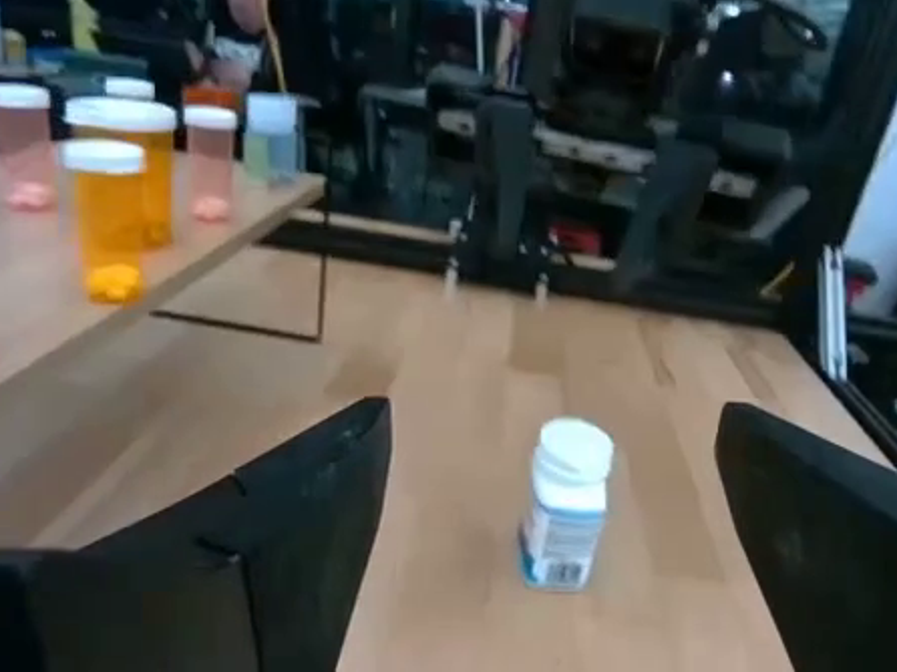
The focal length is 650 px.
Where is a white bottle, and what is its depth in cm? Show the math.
Position in the image: (562, 528)
Endpoints: (551, 588), (581, 421)
Apparent size = sqrt((581 - 551)^2 + (588 - 421)^2) = 170 px
Real size ≈ 9.1 cm
Depth = focal length * real size / apparent size = 650 * 9.1 / 170 = 34.8 cm
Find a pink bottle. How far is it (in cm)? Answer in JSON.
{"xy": [17, 101], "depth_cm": 34.8}
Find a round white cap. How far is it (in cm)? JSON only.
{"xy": [93, 155], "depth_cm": 25.6}
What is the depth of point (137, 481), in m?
0.372
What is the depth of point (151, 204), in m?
0.322
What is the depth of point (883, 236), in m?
2.381
